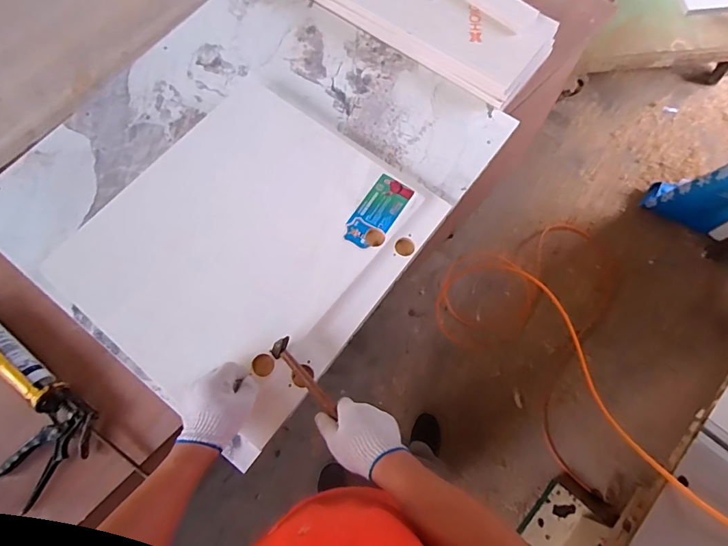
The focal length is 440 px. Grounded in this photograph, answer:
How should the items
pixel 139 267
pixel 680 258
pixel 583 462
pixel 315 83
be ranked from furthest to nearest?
pixel 680 258 > pixel 583 462 > pixel 315 83 > pixel 139 267

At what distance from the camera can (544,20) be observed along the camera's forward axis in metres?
0.948

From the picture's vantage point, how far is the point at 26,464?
0.713 meters

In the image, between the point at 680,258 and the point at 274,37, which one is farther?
the point at 680,258

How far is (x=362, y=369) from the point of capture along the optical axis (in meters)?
1.537

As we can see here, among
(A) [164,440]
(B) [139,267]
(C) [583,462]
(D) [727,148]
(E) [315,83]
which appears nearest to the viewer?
(A) [164,440]

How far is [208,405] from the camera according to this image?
618 mm

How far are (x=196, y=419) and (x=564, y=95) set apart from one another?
204.2 centimetres

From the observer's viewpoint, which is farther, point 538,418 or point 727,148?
point 727,148

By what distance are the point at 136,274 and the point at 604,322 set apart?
1.553 m

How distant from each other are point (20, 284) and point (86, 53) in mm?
680

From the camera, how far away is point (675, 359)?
1514 mm

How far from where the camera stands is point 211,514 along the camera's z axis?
140.1 cm

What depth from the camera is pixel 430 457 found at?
4.892ft

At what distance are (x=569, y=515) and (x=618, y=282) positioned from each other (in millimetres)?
862

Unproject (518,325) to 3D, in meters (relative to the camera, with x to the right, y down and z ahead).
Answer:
(0.577, 0.196, 1.630)

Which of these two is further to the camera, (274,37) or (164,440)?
(274,37)

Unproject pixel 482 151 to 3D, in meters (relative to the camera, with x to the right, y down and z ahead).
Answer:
(0.243, -0.249, 0.897)

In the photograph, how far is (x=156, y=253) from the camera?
0.871m

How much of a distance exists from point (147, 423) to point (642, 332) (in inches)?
63.66

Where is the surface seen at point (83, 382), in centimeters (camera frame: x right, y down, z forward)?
(-48.4, 19.0, 76.2)

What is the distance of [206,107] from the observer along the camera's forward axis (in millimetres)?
953

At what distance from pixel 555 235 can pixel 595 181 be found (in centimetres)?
36.9
